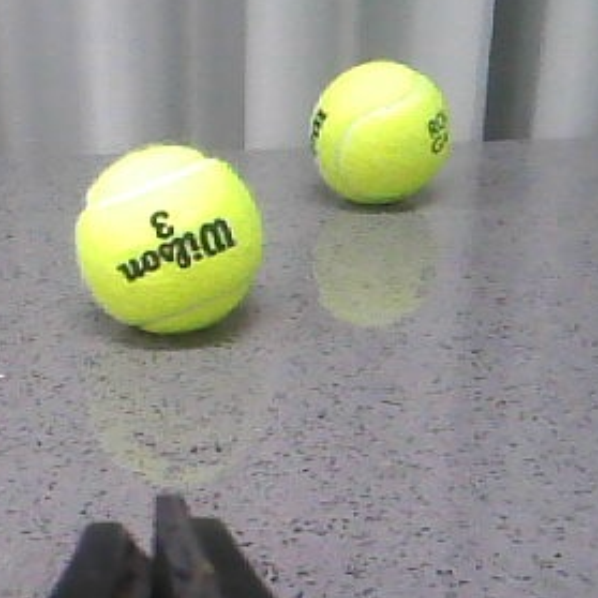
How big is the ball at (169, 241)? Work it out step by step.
Actual span: about 6.6 cm
Opposite edges: (169, 146), (169, 333)
Span in the image = 333 - 146 = 187 px
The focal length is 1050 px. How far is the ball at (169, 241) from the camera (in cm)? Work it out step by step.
Depth = focal length * actual span / span in the image = 1050 * 6.6 / 187 = 37.1 cm
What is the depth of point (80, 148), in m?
0.66
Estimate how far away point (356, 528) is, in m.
0.27
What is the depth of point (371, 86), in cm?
49.3
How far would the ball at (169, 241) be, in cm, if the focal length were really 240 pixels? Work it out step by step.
Depth = focal length * actual span / span in the image = 240 * 6.6 / 187 = 8.5 cm
